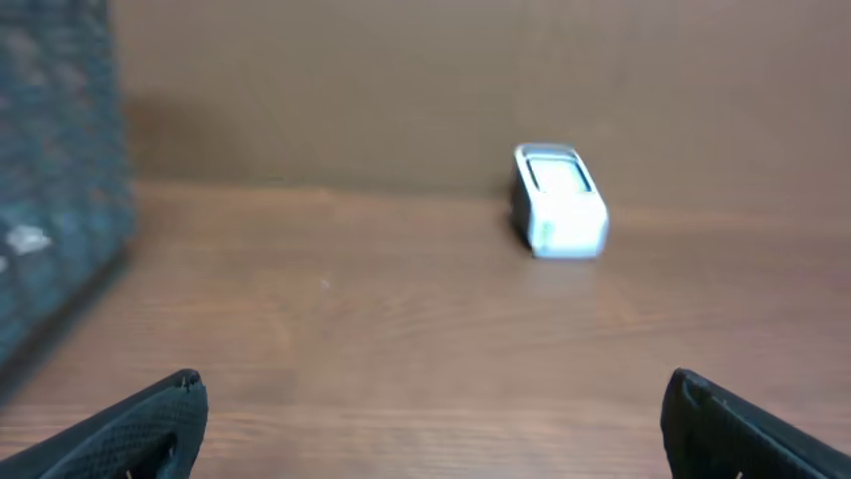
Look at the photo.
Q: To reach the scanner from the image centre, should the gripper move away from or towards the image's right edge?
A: towards
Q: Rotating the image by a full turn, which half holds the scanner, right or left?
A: right
